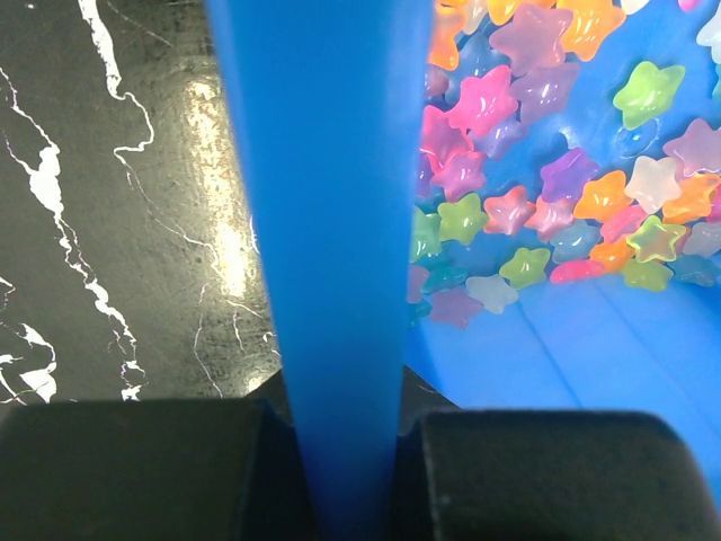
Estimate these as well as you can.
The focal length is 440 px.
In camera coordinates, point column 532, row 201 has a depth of 6.5 inches.
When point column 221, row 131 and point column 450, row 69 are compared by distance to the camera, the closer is point column 450, row 69.
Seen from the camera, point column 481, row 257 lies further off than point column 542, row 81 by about 1.4 inches.
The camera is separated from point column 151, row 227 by 7.6 inches.
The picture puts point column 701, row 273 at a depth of 7.3 inches.
